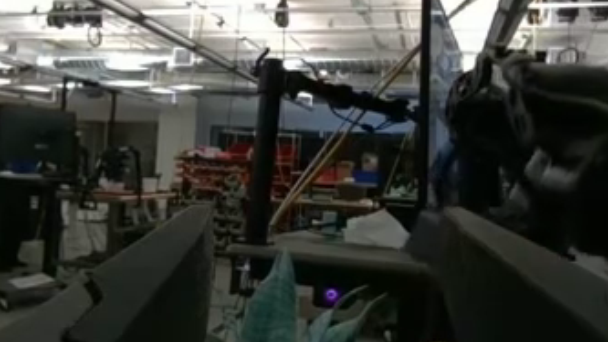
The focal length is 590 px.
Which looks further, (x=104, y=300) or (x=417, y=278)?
(x=417, y=278)

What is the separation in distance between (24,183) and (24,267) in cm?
64.5

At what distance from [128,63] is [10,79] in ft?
3.71

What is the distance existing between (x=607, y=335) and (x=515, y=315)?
17 mm

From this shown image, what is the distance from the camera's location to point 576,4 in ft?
15.74

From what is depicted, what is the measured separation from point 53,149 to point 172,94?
119.6cm

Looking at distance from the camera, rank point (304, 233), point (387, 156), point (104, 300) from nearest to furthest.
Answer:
point (104, 300) → point (304, 233) → point (387, 156)

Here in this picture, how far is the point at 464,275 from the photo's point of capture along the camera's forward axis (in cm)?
9.5

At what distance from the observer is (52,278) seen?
4.06 m

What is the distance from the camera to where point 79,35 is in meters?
5.31

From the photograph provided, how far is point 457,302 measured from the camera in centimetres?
9.9

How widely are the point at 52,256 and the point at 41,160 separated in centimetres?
81.5

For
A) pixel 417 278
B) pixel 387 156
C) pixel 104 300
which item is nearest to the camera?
pixel 104 300

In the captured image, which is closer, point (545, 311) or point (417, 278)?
point (545, 311)

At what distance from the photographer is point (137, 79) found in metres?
5.39

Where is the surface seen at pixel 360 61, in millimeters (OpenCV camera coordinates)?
(527, -1042, 5581)

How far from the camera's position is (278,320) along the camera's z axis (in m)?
0.53

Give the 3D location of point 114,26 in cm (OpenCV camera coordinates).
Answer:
(-176.5, -133.7, 531.3)

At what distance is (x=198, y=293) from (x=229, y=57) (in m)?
5.56

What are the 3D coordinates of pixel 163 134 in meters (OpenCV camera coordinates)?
(-1.291, -0.337, 5.340)

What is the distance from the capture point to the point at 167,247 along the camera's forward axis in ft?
0.28

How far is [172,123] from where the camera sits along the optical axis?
17.580ft
